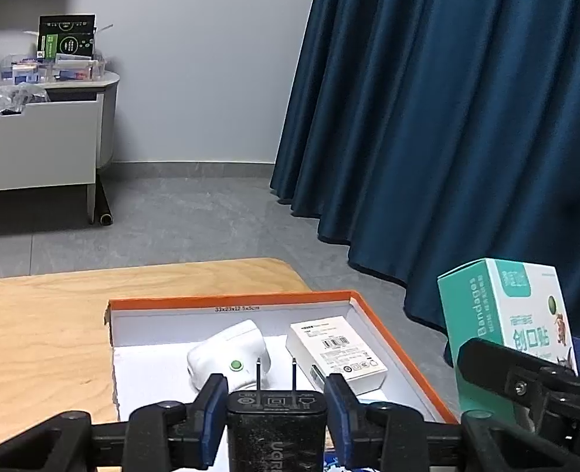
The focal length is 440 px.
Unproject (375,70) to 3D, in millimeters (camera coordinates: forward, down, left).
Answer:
(1067, -442, -225)

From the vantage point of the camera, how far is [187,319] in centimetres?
30.8

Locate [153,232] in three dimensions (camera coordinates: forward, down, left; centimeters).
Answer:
(112.6, -1.5, 36.9)

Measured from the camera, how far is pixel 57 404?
0.231 m

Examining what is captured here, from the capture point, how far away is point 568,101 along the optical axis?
2.041 feet

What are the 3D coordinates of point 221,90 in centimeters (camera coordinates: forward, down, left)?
(134.9, -48.3, 22.2)

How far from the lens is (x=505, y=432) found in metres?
0.078

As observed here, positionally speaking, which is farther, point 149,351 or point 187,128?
point 187,128

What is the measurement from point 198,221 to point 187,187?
24.1cm

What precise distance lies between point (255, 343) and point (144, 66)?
3.909 ft

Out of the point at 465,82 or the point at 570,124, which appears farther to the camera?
the point at 465,82

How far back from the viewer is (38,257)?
90.3 centimetres

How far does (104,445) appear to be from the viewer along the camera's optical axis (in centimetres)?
8.2

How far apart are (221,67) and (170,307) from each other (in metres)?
1.183

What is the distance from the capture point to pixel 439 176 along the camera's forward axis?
98.5cm

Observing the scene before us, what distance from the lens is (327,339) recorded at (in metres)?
0.308

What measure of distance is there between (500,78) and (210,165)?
3.277 feet

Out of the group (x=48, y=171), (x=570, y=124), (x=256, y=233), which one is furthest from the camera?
(x=256, y=233)

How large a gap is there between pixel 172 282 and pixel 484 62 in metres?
0.814

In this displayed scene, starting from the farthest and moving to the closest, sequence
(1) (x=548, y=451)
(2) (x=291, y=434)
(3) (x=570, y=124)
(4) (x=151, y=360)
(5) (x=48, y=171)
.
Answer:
(5) (x=48, y=171), (3) (x=570, y=124), (4) (x=151, y=360), (2) (x=291, y=434), (1) (x=548, y=451)

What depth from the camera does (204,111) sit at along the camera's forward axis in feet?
4.484

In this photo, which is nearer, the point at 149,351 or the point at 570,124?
the point at 149,351

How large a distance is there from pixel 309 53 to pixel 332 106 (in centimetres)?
20.1
